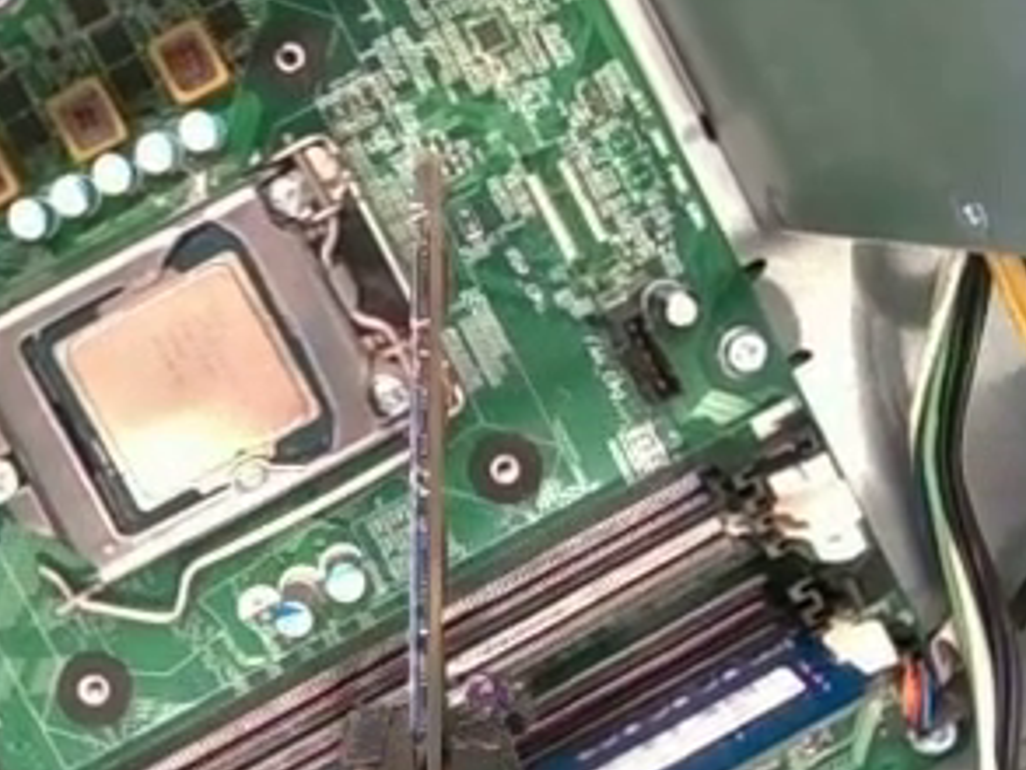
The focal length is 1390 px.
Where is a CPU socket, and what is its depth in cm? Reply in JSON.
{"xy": [187, 386], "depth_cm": 21.7}
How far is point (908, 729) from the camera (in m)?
0.232
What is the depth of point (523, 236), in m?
0.226
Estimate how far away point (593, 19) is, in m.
0.226
